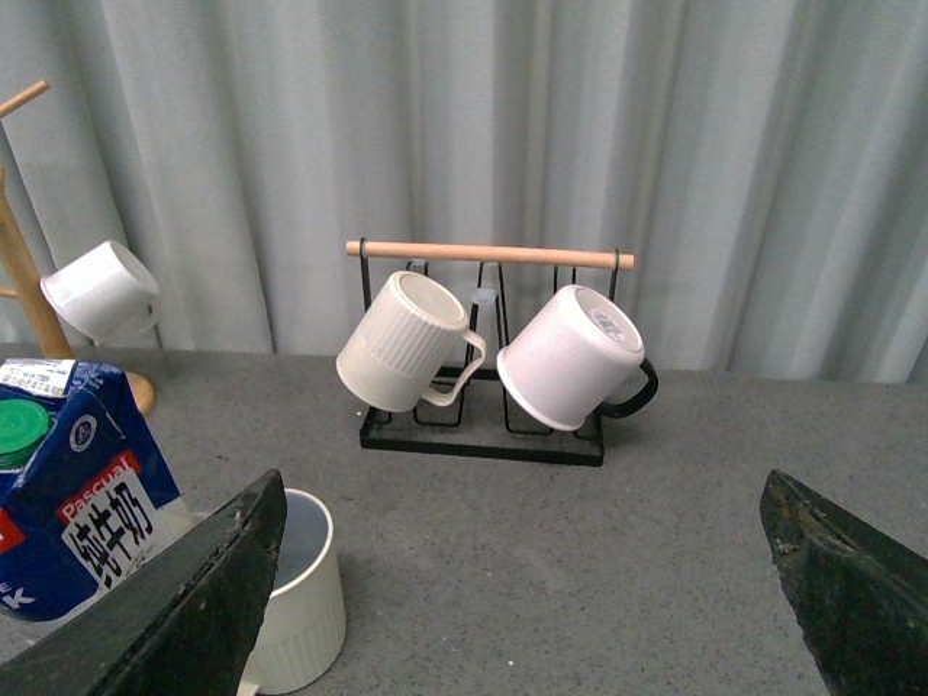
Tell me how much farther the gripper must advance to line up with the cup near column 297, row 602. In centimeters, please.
12 centimetres
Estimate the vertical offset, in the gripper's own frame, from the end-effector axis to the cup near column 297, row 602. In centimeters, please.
20 centimetres down
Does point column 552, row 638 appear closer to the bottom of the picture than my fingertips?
yes
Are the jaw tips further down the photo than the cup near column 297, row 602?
no
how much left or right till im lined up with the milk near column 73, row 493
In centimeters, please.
16 centimetres left
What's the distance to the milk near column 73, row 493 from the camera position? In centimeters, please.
22 centimetres
